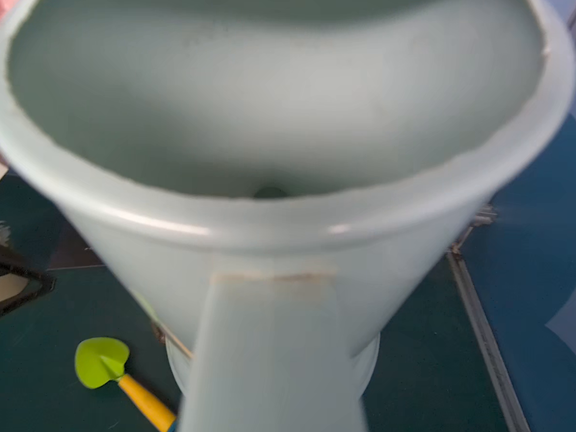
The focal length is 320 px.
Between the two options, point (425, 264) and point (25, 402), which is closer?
point (425, 264)

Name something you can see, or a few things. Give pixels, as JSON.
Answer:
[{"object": "can", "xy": [272, 131]}]

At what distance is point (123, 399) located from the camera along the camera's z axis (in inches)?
19.14

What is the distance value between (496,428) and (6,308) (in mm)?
658

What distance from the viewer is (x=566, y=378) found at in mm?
530

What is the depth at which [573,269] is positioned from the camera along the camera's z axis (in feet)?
1.75

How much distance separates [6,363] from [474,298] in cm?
86.7

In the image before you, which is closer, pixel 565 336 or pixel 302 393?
pixel 302 393

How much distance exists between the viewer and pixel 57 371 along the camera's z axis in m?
0.50

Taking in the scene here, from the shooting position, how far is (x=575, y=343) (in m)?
0.52

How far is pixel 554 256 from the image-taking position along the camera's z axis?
22.53 inches

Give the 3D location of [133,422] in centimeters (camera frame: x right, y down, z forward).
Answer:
(-23.1, 28.4, 46.8)

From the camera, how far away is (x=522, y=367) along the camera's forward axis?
61.0cm

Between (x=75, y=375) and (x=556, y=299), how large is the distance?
2.546ft

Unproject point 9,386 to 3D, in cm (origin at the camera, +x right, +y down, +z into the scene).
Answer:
(-43.7, 24.9, 47.6)

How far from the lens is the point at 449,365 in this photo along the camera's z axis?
0.59m

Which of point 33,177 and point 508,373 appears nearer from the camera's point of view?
point 33,177

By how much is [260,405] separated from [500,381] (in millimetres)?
705
